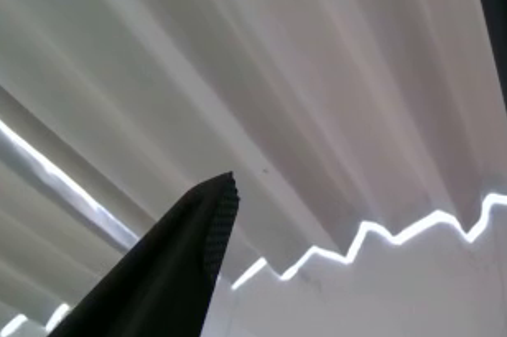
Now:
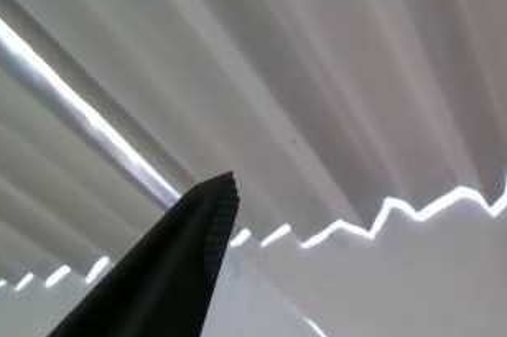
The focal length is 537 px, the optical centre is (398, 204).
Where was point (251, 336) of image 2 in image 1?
out of view
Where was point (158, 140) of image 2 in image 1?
[116, 185]
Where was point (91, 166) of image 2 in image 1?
[45, 213]
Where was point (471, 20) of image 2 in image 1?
[441, 56]
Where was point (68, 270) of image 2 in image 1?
[24, 319]
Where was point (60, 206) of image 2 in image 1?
[12, 254]
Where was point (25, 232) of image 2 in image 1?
out of view
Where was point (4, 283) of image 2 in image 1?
out of view
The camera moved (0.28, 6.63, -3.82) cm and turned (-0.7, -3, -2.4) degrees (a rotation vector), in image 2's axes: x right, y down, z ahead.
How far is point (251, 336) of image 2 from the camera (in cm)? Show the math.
In image 1: out of view, so can't triangulate
Depth by eye: about 135.1 cm
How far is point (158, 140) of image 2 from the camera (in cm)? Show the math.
In image 1: (116, 185)
Lens distortion: small
With the camera's turn undone = (116, 185) rotated by (0.7, 3, 2.4) degrees = (152, 168)
Parallax in y = 168 - 140 = 28 px
Pixels from centre = 168 - 204 = -36 px
Depth = (focal length * move down - pixels from centre * move ahead) / parallax = (537 * 6.63 - (-36) * (-3.82)) / 28 = (3560.31 - 137.52) / 28 = 3422.79 / 28 = 122.2 cm
